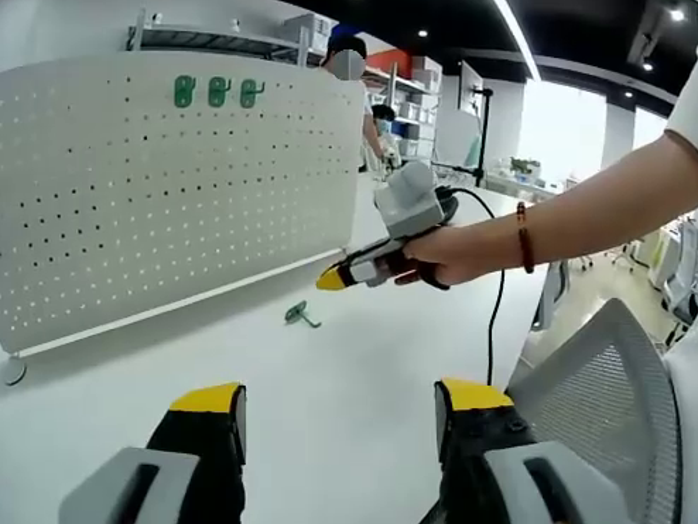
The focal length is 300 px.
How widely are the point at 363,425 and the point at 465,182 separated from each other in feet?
6.86

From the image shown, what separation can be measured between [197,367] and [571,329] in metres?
2.37

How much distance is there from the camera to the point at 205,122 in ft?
1.11

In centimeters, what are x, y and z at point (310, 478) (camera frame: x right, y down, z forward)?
(-3.1, 19.1, 21.2)

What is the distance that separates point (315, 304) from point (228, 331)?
0.483ft

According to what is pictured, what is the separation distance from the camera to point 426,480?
0.21m

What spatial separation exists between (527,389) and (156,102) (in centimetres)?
57.6

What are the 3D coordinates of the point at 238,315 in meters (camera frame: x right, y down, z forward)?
(-0.163, 0.081, 0.415)

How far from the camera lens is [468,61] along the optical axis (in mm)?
4413

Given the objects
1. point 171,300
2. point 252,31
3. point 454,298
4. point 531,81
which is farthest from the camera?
point 531,81

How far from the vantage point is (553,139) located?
411.0 cm

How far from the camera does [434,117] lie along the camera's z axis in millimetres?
4475

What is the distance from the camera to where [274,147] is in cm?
44.4

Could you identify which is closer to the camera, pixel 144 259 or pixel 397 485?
pixel 397 485

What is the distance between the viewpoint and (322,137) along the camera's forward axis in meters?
0.51

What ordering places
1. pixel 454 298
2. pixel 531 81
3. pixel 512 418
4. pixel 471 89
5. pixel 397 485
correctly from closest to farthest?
pixel 512 418
pixel 397 485
pixel 454 298
pixel 471 89
pixel 531 81

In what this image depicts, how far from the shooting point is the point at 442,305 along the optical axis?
1.633ft

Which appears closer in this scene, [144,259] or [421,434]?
[421,434]

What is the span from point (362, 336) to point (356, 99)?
446 millimetres

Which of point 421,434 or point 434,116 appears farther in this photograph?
point 434,116

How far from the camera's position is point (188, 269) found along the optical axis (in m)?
0.41

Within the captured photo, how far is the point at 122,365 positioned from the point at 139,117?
30.9 cm

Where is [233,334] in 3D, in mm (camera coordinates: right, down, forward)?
(-156, 100, 378)
